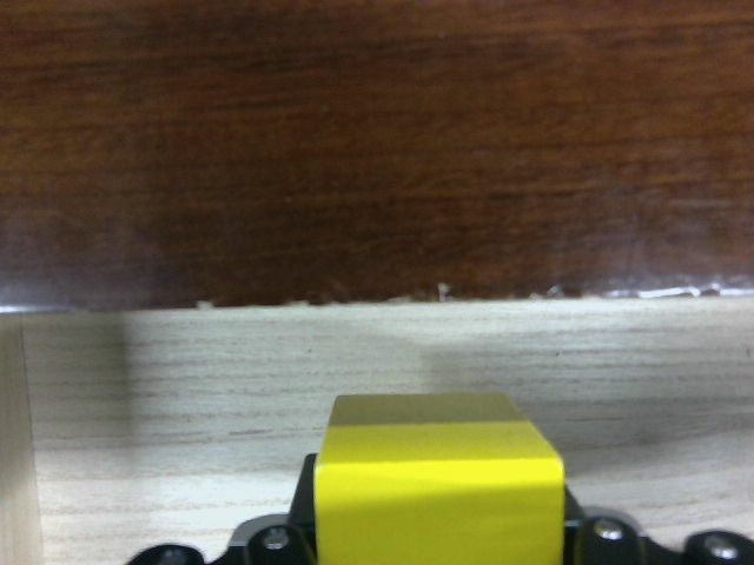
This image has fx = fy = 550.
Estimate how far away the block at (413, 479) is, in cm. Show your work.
Real size ≈ 5.1 cm
Opposite edges: (315, 479), (563, 479)
Size in the image = 563 − 315 = 248 px
Distance = focal length × real size ÷ size in the image = 550 × 5.1 ÷ 248 = 11.3 cm
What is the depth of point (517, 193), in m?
0.106
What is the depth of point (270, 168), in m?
0.104
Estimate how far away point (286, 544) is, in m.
0.108
